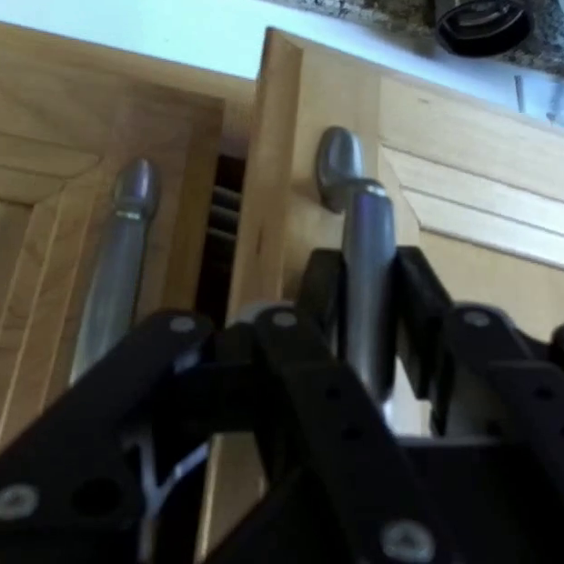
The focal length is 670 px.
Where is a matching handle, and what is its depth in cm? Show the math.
Pixel: (107, 312)
Endpoints: (95, 269), (140, 279)
Span in pixels = sqrt((140 - 95)^2 + (279 - 269)^2) = 46 px
Actual span: about 1.3 cm
Depth = focal length * actual span / span in pixels = 670 * 1.3 / 46 = 18.9 cm
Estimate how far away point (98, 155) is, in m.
0.225
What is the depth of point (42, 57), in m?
0.242
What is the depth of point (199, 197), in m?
0.226
